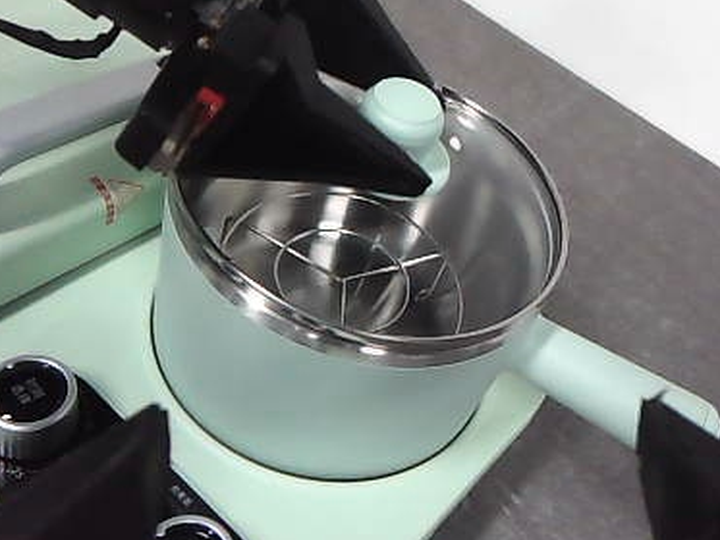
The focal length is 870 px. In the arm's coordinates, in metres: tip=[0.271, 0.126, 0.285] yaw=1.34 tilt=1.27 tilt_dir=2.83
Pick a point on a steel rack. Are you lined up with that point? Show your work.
Steel rack: pixel (348, 270)
Where the gripper would land if lowered straight down: below the image
Offset right in the image ~ 0.017 m
Offset up in the image ~ 0.219 m
Image right, in the arm's axes = (cos(yaw), sin(yaw)) = (cos(1.34), sin(1.34)) = (0.229, 0.973)
Image up, in the arm's axes = (-sin(yaw), cos(yaw)) = (-0.973, 0.229)
Move = offset right * image right + offset up * image up = 0.017 * (0.229, 0.973) + 0.219 * (-0.973, 0.229) = (-0.209, 0.067) m
Target = tip + move = (0.271, 0.126) + (-0.209, 0.067) = (0.062, 0.193) m
Distance to move = sqrt((-0.209)**2 + 0.067**2) = 0.219 m
Lined up (within 0.02 m)? 0.219 >= 0.02, so no
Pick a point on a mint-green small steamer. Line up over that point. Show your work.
Mint-green small steamer: pixel (290, 382)
Where the gripper would land if lowered straight down: below the image
Offset right in the image ~ -0.005 m
Offset up in the image ~ 0.122 m
Image right, in the arm's axes = (cos(yaw), sin(yaw)) = (cos(1.34), sin(1.34)) = (0.229, 0.973)
Image up, in the arm's axes = (-sin(yaw), cos(yaw)) = (-0.973, 0.229)
Move = offset right * image right + offset up * image up = -0.005 * (0.229, 0.973) + 0.122 * (-0.973, 0.229) = (-0.120, 0.023) m
Target = tip + move = (0.271, 0.126) + (-0.120, 0.023) = (0.151, 0.149) m
Distance to move = sqrt((-0.120)**2 + 0.023**2) = 0.122 m
Lined up before moving (within 0.02 m)? 0.122 >= 0.02, so no
